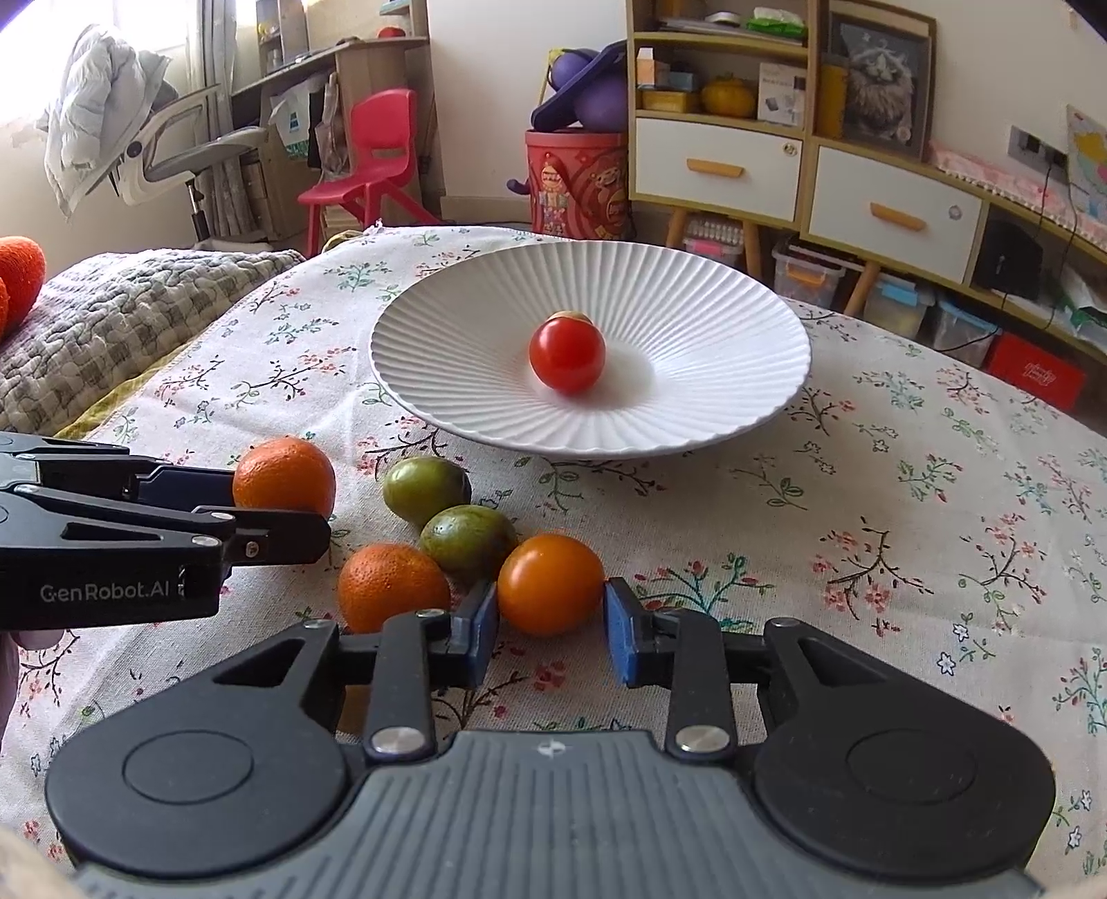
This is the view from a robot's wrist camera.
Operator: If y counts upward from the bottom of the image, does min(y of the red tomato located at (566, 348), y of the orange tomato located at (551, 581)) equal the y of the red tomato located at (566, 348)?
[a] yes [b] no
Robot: [b]
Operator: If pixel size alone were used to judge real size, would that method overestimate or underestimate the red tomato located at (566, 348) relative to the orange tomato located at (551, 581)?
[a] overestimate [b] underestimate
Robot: [b]
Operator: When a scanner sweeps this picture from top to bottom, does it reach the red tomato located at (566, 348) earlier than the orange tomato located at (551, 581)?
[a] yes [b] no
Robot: [a]
